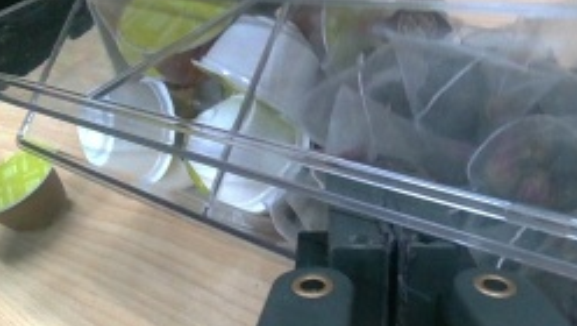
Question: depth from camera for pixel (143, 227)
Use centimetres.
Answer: About 29.5 centimetres.

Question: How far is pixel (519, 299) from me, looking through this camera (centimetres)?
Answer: About 6.6 centimetres.

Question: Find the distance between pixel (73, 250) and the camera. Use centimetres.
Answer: About 30.2 centimetres.

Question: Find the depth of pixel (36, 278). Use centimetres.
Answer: About 29.5 centimetres.

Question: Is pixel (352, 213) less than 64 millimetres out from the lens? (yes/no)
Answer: No.

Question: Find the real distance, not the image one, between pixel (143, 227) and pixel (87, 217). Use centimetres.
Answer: About 4.7 centimetres.

